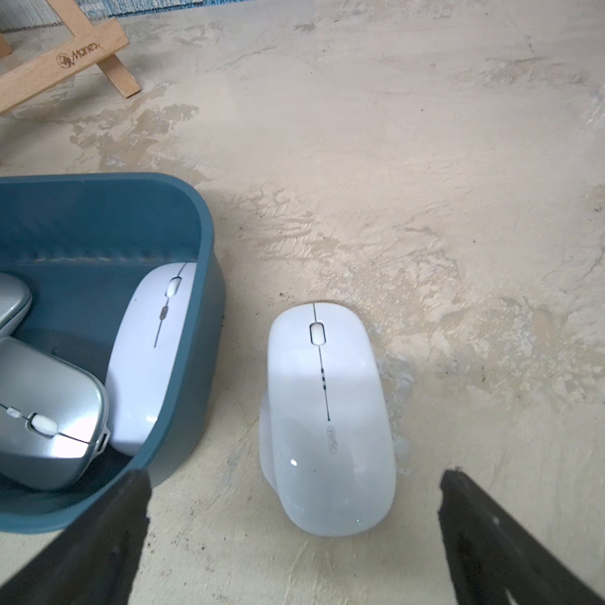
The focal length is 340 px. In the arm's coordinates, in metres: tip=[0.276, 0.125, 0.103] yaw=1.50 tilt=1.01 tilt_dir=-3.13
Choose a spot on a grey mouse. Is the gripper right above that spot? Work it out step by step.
Grey mouse: at (35, 431)
Where the gripper would land: (313, 503)
Gap right in the image ≈ -0.143 m
Gap up in the image ≈ 0.028 m
Image right, in the arm's axes = (cos(yaw), sin(yaw)) = (cos(1.50), sin(1.50)) = (0.071, 0.997)
Image up, in the arm's axes = (-sin(yaw), cos(yaw)) = (-0.997, 0.071)
Move = gap right × image right + gap up × image up = -0.143 × (0.071, 0.997) + 0.028 × (-0.997, 0.071) = (-0.038, -0.141) m
New position = tip + move = (0.276, 0.125) + (-0.038, -0.141) = (0.238, -0.016) m
Length of the move = √((-0.038)² + (-0.141)²) = 0.146 m
Lined up (within 0.02 m)? 0.146 ≥ 0.02, so no
